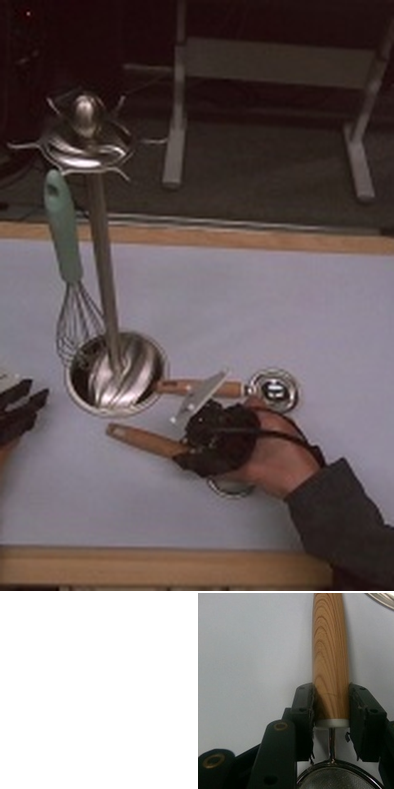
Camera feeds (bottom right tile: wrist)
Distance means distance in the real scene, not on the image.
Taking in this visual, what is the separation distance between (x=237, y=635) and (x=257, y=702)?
0.057m

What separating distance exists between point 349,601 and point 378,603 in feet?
0.074

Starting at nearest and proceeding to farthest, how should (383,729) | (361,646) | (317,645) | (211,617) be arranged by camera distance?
(383,729) < (317,645) < (361,646) < (211,617)

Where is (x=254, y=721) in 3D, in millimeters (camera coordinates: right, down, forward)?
(-28, 21, 127)

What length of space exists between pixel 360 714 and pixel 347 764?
0.032 meters

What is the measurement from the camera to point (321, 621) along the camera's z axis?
0.351 feet

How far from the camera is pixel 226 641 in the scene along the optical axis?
0.468 feet

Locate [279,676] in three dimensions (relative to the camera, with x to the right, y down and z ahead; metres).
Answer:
(-0.012, -0.010, 0.131)

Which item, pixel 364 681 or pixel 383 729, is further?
pixel 364 681

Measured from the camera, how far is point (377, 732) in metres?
0.071

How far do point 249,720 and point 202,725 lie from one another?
0.034 metres

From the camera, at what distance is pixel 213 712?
0.434 ft

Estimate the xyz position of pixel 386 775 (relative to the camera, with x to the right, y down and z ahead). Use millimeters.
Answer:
(35, 33, 66)

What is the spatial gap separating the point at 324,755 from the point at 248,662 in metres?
0.086

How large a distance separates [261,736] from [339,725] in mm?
60

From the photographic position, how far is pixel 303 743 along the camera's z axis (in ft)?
0.249

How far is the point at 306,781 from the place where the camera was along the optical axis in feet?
0.303

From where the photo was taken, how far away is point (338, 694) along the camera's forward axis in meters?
0.091

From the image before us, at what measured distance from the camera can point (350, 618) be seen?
13.2 centimetres

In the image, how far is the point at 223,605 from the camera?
0.150 metres

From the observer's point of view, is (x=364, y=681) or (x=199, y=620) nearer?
(x=364, y=681)

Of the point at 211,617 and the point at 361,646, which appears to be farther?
the point at 211,617

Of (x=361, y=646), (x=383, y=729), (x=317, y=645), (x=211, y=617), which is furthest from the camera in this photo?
(x=211, y=617)
